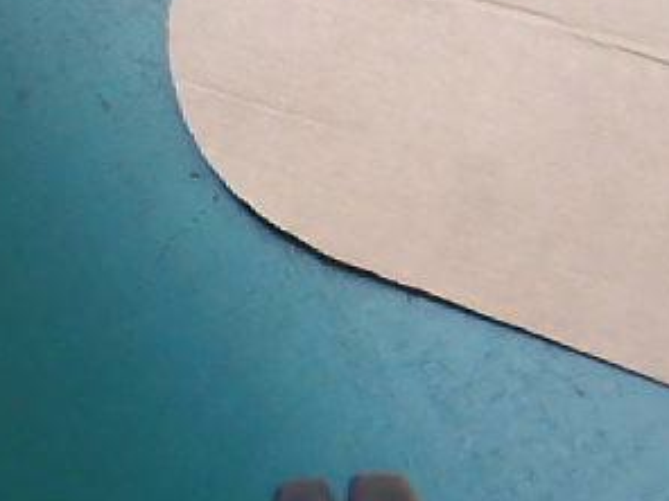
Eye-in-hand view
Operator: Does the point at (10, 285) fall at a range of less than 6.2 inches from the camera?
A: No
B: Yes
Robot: A
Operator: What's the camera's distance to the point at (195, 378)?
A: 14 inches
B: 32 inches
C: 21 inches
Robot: A
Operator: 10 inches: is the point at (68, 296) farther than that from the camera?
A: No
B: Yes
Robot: B
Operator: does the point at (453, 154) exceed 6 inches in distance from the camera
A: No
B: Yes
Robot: B
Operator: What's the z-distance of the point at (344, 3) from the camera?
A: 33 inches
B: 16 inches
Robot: B
